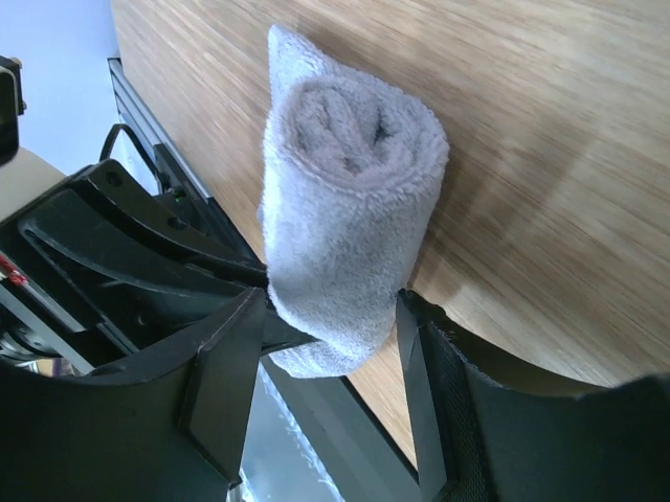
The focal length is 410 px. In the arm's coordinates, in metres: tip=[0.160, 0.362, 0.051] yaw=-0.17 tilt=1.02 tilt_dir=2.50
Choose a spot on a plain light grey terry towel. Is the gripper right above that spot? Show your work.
Plain light grey terry towel: pixel (354, 149)
Where the gripper would land: (406, 270)
Gap right in the image ≈ 0.000 m
Gap up in the image ≈ 0.054 m
Image right, in the arm's axes = (cos(yaw), sin(yaw)) = (cos(-0.17), sin(-0.17)) = (0.986, -0.169)
Image up, in the arm's axes = (-sin(yaw), cos(yaw)) = (0.169, 0.986)
Move = gap right · image right + gap up · image up = 0.000 · (0.986, -0.169) + 0.054 · (0.169, 0.986) = (0.009, 0.053) m
New position = tip + move = (0.160, 0.362) + (0.009, 0.053) = (0.169, 0.415) m
Length of the move = √(0.009² + 0.053²) = 0.054 m
Lined up (within 0.02 m)? 0.054 ≥ 0.02, so no
